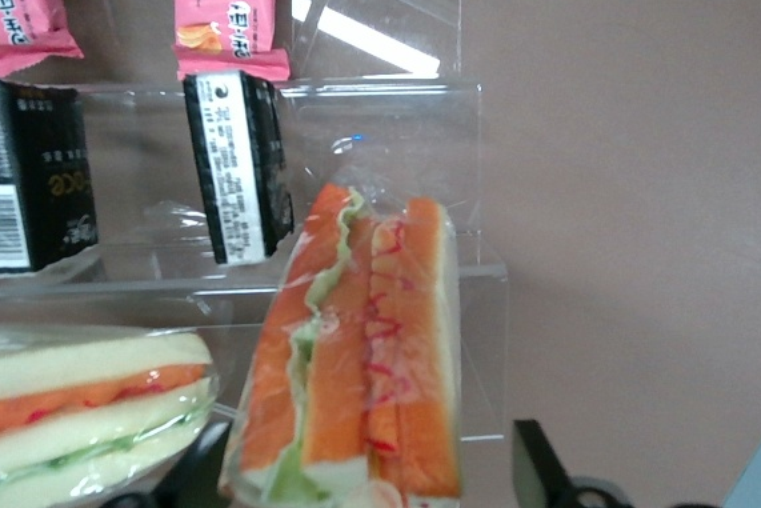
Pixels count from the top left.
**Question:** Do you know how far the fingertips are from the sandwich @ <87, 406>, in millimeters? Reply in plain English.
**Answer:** 97 mm away.

